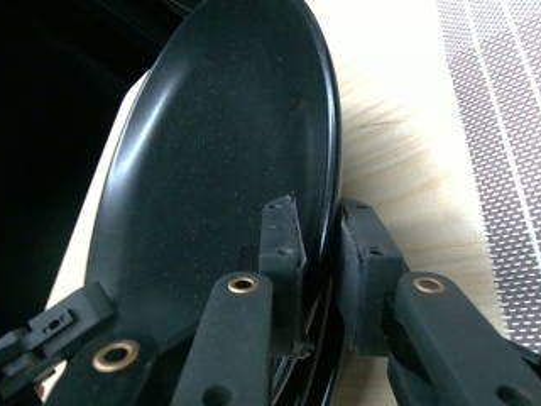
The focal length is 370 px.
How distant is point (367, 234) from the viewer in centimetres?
8.1

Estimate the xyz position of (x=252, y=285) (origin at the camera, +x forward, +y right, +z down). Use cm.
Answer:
(7.0, -0.3, 1.6)

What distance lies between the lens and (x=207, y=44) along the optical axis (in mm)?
212

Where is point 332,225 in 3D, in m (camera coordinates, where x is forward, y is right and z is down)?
(0.090, 0.015, 0.006)

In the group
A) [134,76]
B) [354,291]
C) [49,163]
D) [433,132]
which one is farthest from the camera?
[134,76]

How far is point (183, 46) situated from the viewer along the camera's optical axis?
22.8 cm

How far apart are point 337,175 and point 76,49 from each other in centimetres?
166.2

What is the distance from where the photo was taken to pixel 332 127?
94mm

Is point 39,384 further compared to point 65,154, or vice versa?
point 65,154

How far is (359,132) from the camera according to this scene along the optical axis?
0.18 meters

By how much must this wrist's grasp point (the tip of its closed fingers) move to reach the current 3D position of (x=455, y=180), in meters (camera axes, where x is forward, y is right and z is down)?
(0.021, 0.056, -0.015)

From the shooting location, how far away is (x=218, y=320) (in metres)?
0.06

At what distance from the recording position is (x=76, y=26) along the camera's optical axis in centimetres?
141.3

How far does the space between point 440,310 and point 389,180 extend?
0.330 ft

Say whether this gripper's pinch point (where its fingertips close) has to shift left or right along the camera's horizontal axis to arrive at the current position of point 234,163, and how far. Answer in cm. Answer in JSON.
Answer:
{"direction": "left", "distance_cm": 3.1}

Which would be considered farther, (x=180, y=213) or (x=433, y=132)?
(x=180, y=213)

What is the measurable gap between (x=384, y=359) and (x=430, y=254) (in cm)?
4.0

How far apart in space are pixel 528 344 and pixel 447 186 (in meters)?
0.06

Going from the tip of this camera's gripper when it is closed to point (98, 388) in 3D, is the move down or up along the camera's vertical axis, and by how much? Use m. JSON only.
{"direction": "down", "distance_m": 0.019}

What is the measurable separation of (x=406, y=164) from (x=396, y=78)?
0.163ft

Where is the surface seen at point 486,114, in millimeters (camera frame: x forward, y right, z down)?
(134, 81, -33)

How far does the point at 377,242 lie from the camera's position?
0.252 ft

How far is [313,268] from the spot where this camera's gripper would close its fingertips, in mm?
26

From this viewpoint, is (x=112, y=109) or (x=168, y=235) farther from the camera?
(x=112, y=109)

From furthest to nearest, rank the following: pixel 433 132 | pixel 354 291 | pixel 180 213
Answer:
pixel 180 213
pixel 433 132
pixel 354 291

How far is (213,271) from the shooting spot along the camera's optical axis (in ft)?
0.59

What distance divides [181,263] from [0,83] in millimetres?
1418
